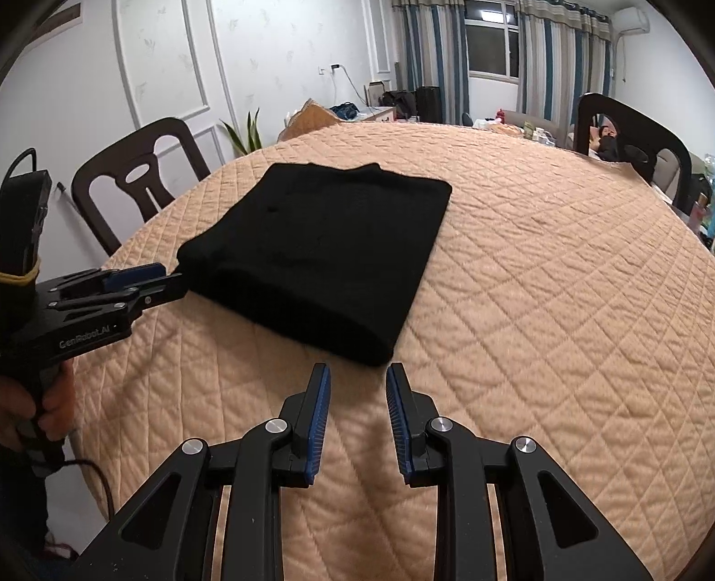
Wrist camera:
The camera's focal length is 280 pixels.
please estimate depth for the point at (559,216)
9.5 inches
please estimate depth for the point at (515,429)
4.4 inches
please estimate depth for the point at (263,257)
7.3 inches
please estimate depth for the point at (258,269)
6.7 inches
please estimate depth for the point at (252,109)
60.1 inches
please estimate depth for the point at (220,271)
7.1 inches
